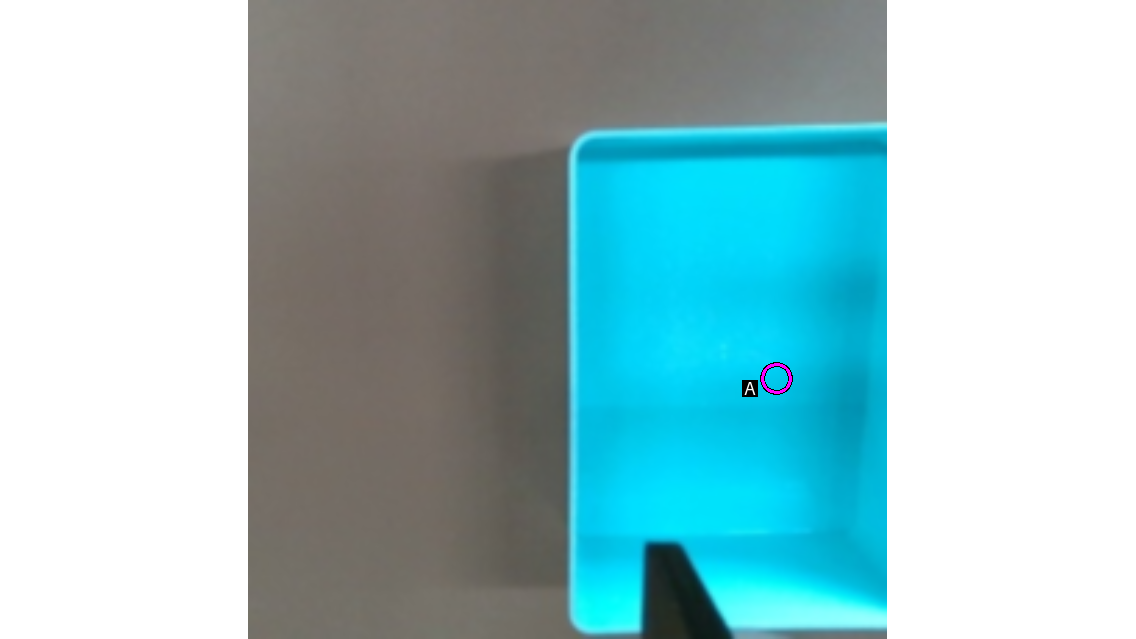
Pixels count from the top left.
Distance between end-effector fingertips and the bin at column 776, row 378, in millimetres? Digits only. 443
